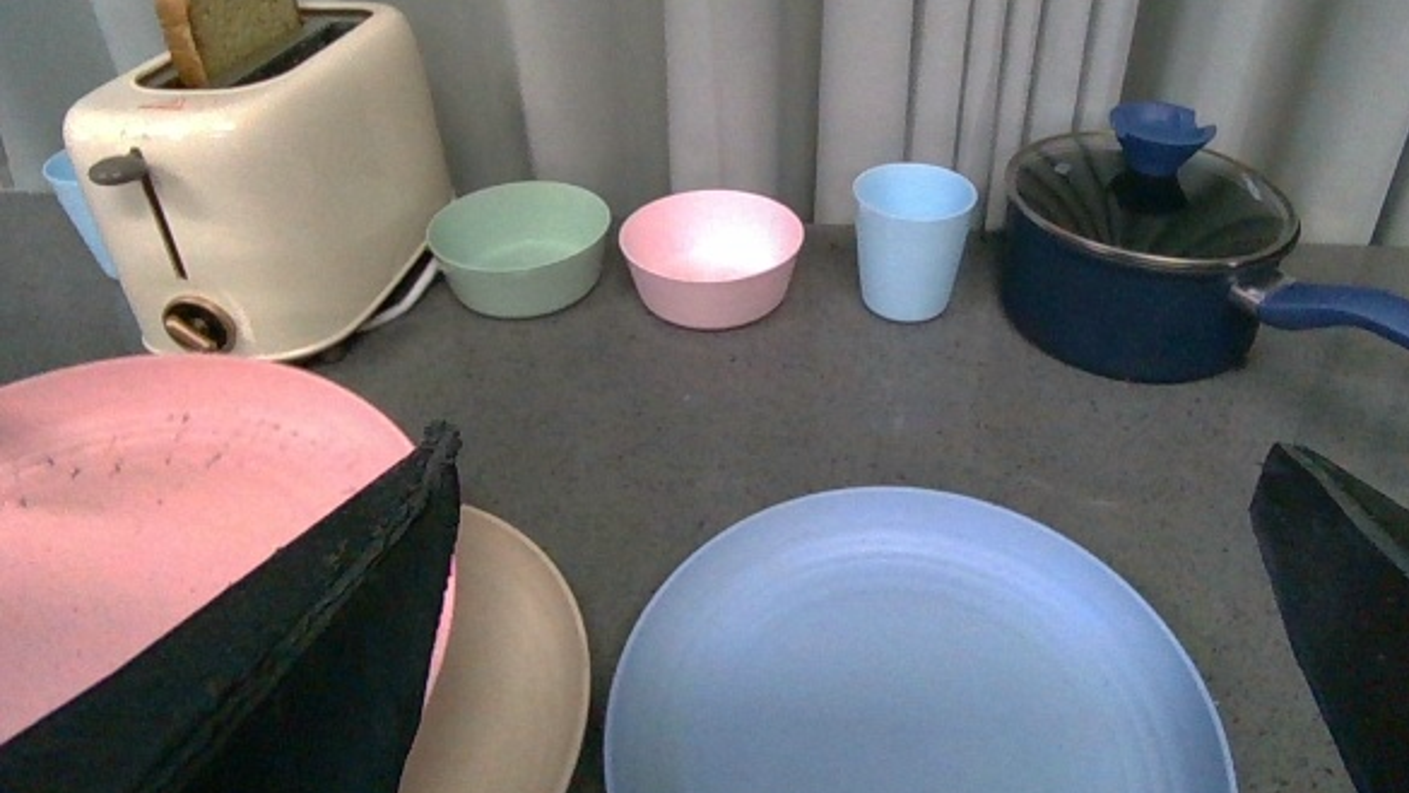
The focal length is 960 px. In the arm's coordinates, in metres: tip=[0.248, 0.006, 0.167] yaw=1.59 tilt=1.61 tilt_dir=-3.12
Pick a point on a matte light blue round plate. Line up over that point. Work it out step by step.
Matte light blue round plate: at (897, 654)
Where the gripper would land: below the image
Offset right in the image ≈ 0.035 m
Offset up in the image ≈ 0.187 m
Image right, in the arm's axes = (cos(yaw), sin(yaw)) = (cos(1.59), sin(1.59)) = (-0.019, 1.000)
Image up, in the arm's axes = (-sin(yaw), cos(yaw)) = (-1.000, -0.019)
Move = offset right × image right + offset up × image up = 0.035 × (-0.019, 1.000) + 0.187 × (-1.000, -0.019) = (-0.188, 0.031) m
New position = tip + move = (0.248, 0.006) + (-0.188, 0.031) = (0.060, 0.037) m
Distance to move = √((-0.188)² + 0.031²) = 0.191 m
Lined up already (within 0.02 m)? 0.191 ≥ 0.02, so no
